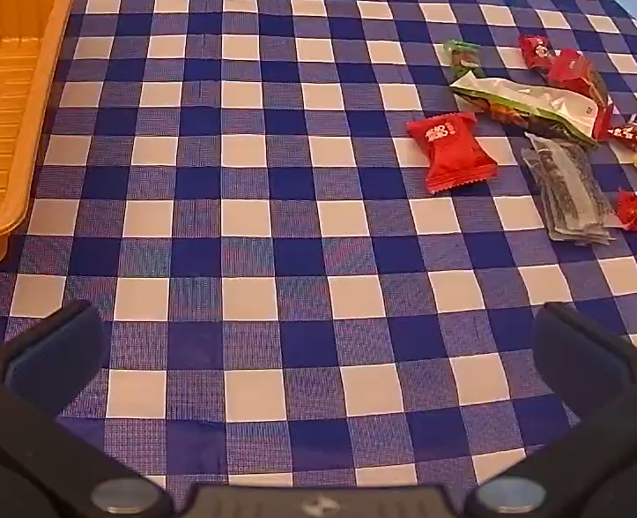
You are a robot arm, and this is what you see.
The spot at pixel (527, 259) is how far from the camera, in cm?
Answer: 37.8 cm.
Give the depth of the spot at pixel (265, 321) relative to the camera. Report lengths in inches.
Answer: 13.2 in.
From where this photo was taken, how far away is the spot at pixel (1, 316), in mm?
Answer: About 315 mm.
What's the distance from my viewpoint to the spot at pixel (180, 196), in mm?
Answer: 379 mm or so.
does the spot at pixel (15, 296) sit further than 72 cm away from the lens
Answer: Nope
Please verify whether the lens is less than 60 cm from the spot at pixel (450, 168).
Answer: Yep
